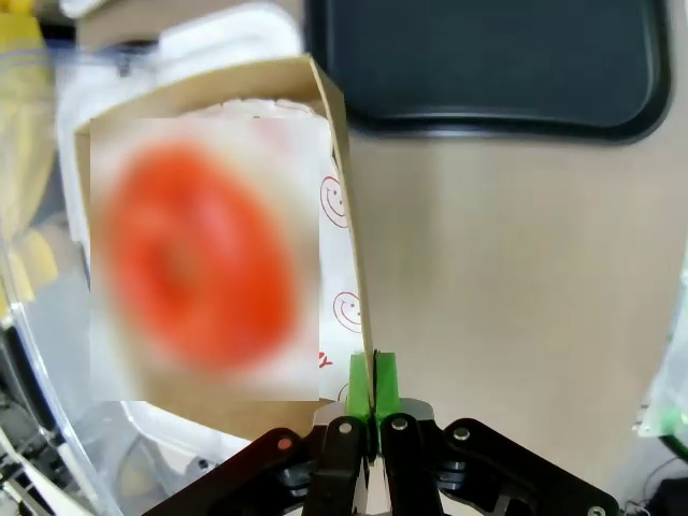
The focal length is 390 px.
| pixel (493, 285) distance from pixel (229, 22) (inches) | 11.4 |
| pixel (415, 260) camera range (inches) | 11.6 |
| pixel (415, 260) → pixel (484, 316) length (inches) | 2.8 |
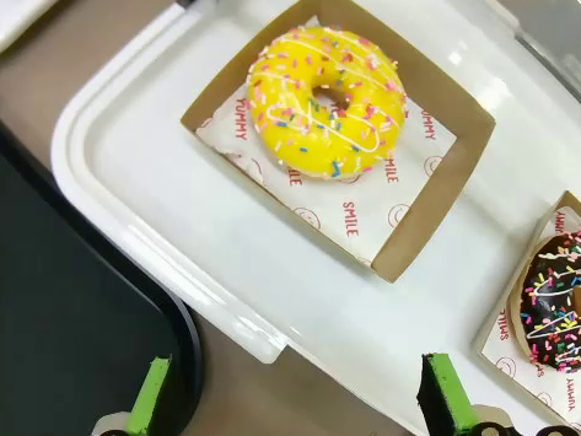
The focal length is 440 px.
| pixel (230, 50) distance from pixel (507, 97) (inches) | 8.1 |
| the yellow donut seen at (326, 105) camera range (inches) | 10.0 |
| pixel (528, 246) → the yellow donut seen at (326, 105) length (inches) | 6.2 |
